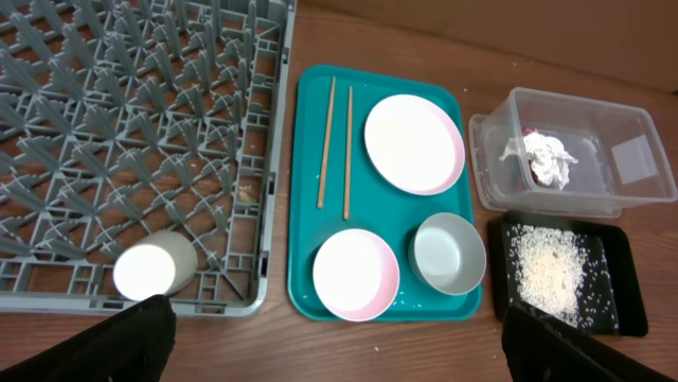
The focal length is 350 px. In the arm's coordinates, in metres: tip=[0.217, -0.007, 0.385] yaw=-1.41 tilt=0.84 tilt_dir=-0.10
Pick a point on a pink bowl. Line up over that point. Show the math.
Pink bowl: pixel (356, 271)
Going straight down, the gripper lands at: (254, 315)
Offset right in the image ≈ 0.131 m
Offset up in the image ≈ 0.060 m
Image right, in the arm's axes = (cos(yaw), sin(yaw)) = (cos(-1.41), sin(-1.41)) = (0.160, -0.987)
Image up, in the arm's axes = (-sin(yaw), cos(yaw)) = (0.987, 0.160)
Move = offset right * image right + offset up * image up = 0.131 * (0.160, -0.987) + 0.060 * (0.987, 0.160) = (0.080, -0.120) m
New position = tip + move = (0.217, -0.007) + (0.080, -0.120) = (0.297, -0.127) m
Distance to move = sqrt(0.080^2 + (-0.120)^2) = 0.144 m
Lined up to begin with (within 0.02 m)? 0.144 >= 0.02, so no
